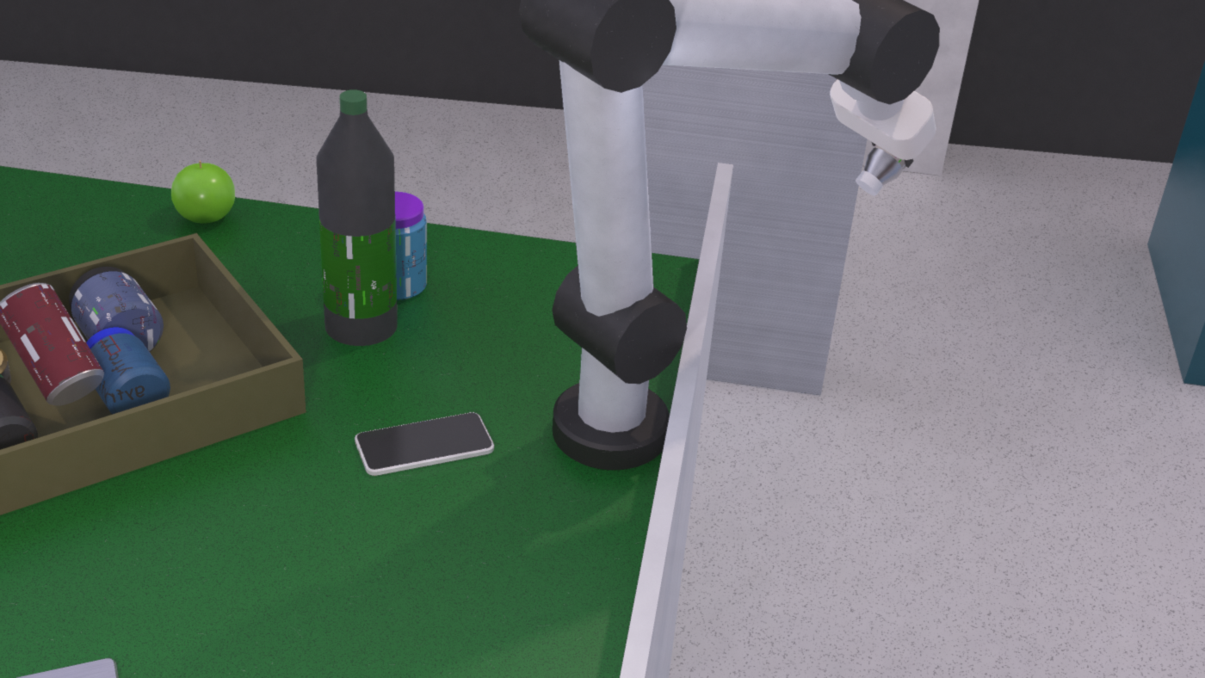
Need depth of the spot at (245,302) from the camera. Use centimetres. No need to be exact. Answer in JSON.
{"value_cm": 180}
Is the can near (49,344) in excess of 110 cm from the lens? Answer in JSON.
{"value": true}
From this vantage point, how far off is the phone near (423,443)? Use centimetres. No need to be exact. Answer in JSON.
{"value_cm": 171}
